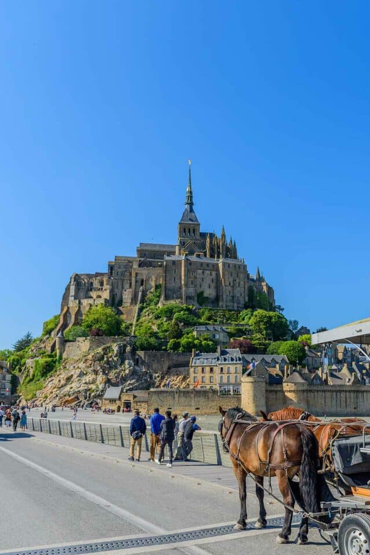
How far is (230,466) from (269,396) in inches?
1785

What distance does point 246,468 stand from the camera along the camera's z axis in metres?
7.42

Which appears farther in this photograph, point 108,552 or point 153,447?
point 153,447

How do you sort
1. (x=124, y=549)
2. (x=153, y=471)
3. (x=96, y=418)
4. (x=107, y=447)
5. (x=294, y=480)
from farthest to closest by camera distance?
(x=96, y=418), (x=107, y=447), (x=153, y=471), (x=294, y=480), (x=124, y=549)

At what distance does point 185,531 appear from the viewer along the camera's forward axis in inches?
279

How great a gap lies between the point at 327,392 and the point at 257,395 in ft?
28.7

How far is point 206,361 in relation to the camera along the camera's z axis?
2965 inches

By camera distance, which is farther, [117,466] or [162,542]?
[117,466]

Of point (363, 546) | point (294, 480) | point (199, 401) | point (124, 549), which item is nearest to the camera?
point (363, 546)

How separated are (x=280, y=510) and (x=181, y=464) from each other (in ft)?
19.5

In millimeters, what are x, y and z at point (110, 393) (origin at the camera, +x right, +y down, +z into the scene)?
(-10022, 15689, 71033)

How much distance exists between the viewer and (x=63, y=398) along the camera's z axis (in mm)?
76431

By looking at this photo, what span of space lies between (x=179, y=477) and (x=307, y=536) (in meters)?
5.49

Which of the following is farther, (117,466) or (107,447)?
(107,447)

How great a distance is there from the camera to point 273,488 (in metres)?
10.4

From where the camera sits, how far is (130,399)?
67200 millimetres

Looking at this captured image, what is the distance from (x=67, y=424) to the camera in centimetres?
2597

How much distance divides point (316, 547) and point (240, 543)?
36.2 inches

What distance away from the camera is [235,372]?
233ft

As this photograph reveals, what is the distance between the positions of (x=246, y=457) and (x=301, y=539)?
1.30 meters

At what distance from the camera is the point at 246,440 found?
24.5 ft

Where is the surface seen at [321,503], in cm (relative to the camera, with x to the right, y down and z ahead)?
(160, 266, 616)

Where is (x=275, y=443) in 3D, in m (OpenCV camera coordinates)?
(1.18, 2.17, 6.86)
